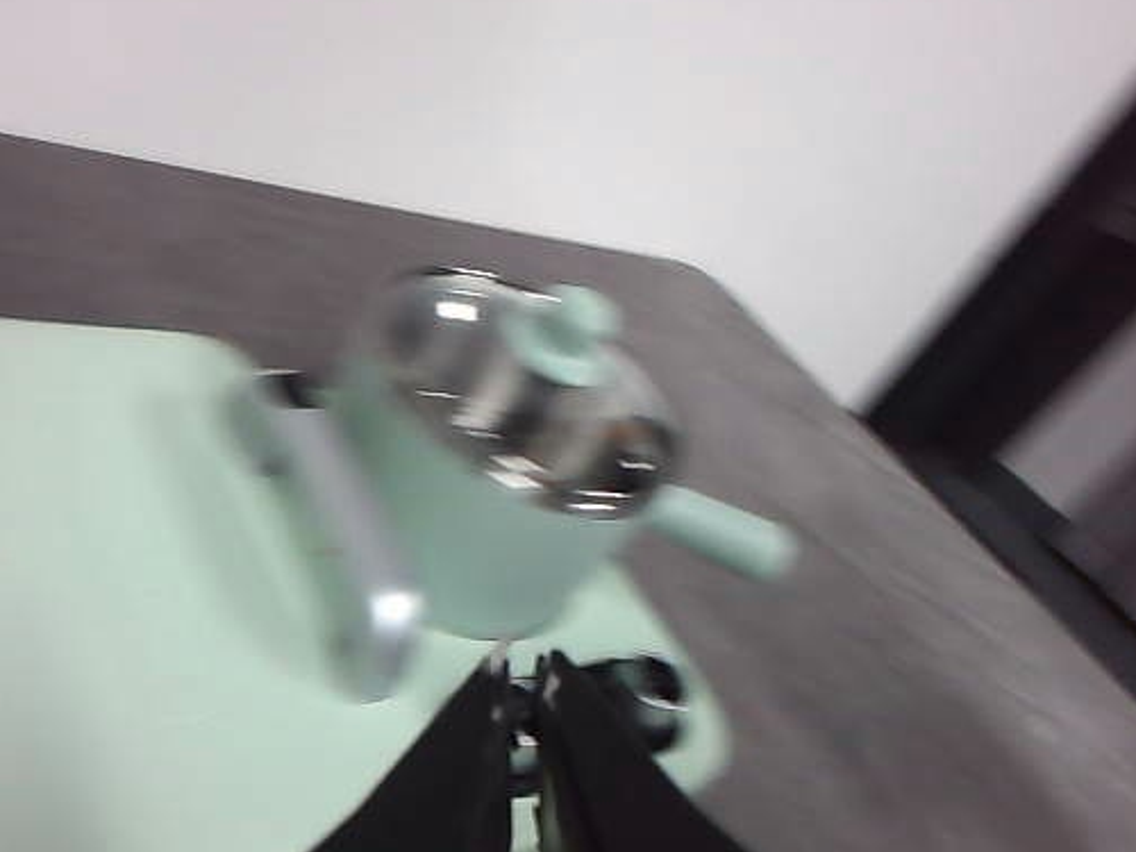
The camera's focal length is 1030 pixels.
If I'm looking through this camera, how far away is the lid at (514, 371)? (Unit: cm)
around 44.6 cm
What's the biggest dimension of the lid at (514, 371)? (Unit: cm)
around 15.1 cm
